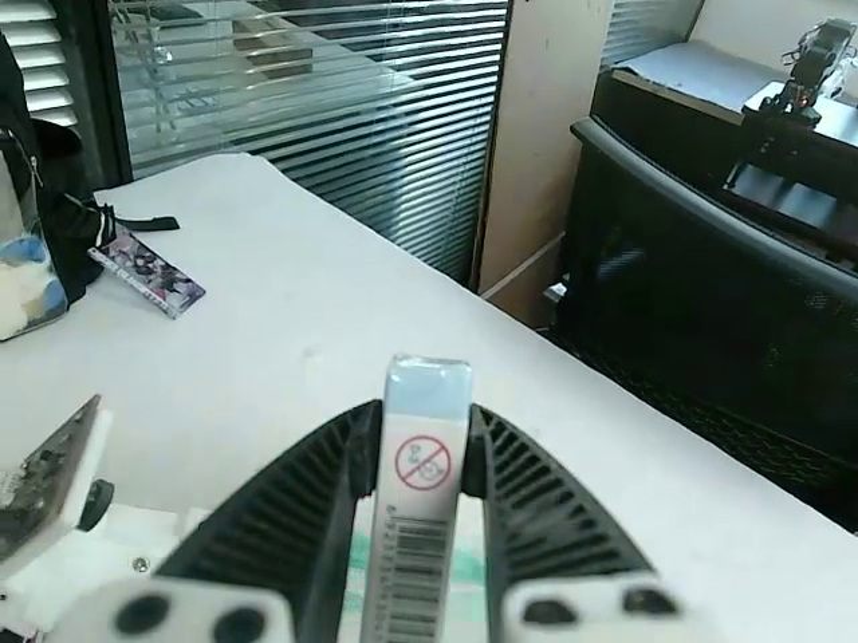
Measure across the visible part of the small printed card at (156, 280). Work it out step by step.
Real size ≈ 9.2 cm
Edge pixels: (110, 244), (189, 306)
Apparent size = √((189 − 110)² + (306 − 244)²) = 100 px
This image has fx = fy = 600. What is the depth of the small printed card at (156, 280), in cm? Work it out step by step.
Depth = focal length × real size / apparent size = 600 × 9.2 / 100 = 55.2 cm
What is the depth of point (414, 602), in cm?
13.6
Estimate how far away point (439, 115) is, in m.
1.170
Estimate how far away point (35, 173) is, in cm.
47.4
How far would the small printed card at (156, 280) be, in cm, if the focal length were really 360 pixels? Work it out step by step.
Depth = focal length × real size / apparent size = 360 × 9.2 / 100 = 33.1 cm
